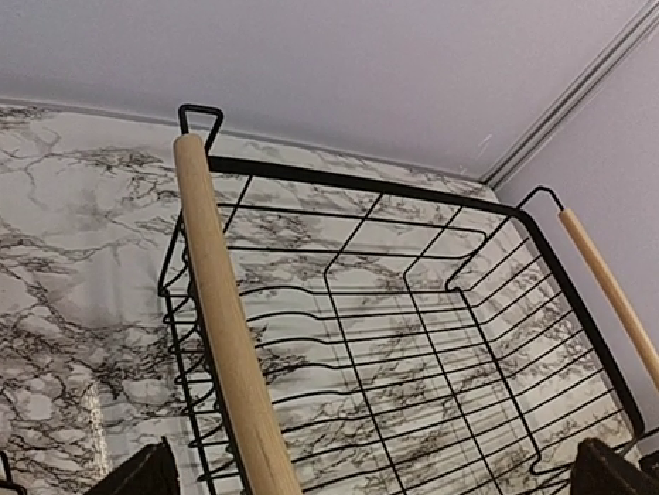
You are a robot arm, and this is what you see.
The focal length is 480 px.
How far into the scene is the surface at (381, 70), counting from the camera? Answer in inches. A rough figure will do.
25 inches
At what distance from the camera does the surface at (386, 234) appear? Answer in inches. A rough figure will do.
26 inches
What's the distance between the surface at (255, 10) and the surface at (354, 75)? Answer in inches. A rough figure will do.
7 inches
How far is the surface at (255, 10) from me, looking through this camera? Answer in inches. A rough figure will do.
20 inches
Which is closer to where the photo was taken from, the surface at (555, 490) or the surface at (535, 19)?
The surface at (555, 490)
